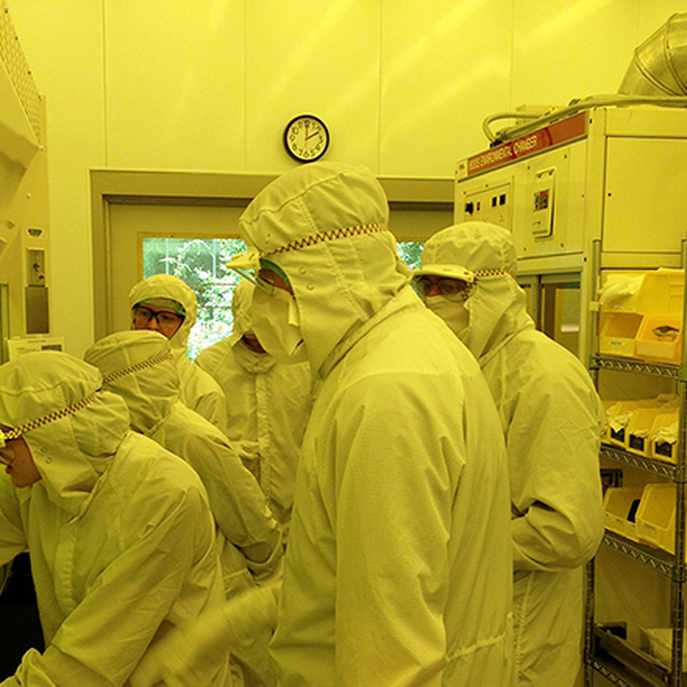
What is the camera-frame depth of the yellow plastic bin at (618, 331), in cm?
321.3
